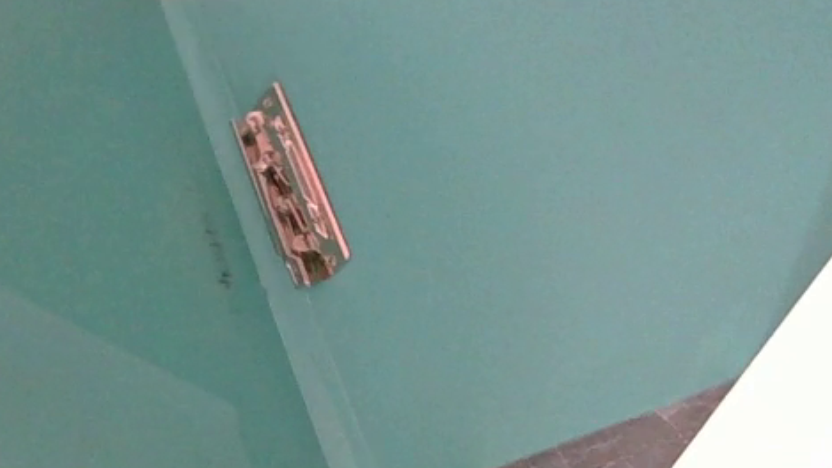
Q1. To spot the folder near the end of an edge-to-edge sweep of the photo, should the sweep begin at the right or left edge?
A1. Left.

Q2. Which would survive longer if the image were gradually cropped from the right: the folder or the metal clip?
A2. The metal clip.

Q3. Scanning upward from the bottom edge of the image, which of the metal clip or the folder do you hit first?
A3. The metal clip.

